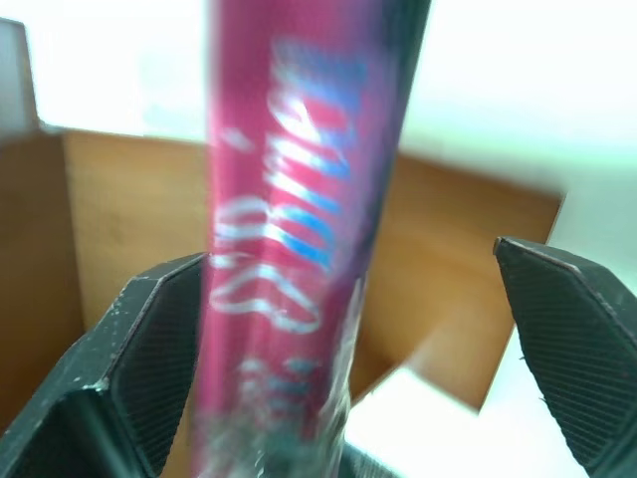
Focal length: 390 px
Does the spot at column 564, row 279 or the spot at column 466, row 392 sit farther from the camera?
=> The spot at column 466, row 392.
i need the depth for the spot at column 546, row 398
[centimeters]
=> 8.1 cm.
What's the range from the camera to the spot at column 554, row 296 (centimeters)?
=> 7.7 cm.
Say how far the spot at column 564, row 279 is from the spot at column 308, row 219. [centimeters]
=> 5.1 cm.
